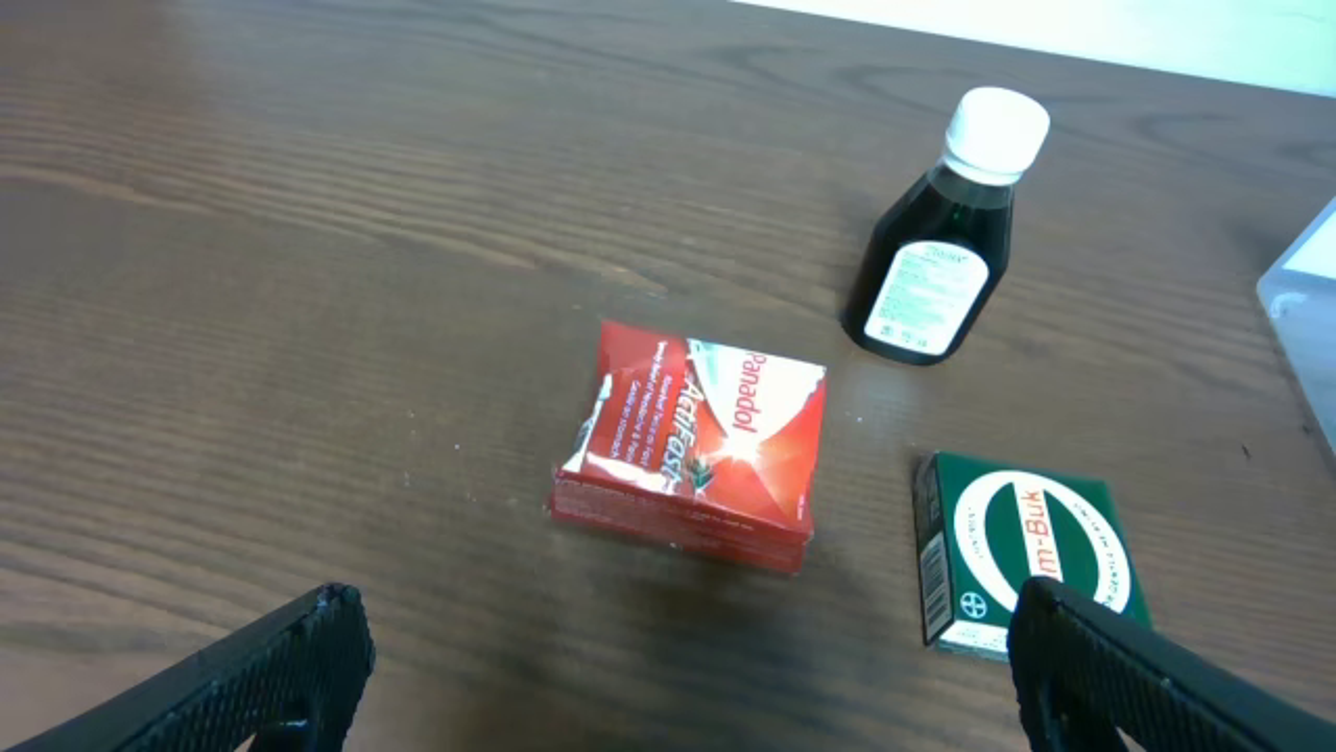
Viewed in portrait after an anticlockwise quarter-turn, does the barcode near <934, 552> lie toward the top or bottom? top
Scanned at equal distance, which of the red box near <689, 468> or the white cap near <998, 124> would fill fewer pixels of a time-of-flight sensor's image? the white cap
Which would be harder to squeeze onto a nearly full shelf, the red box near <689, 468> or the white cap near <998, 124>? the red box
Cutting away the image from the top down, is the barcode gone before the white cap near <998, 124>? no
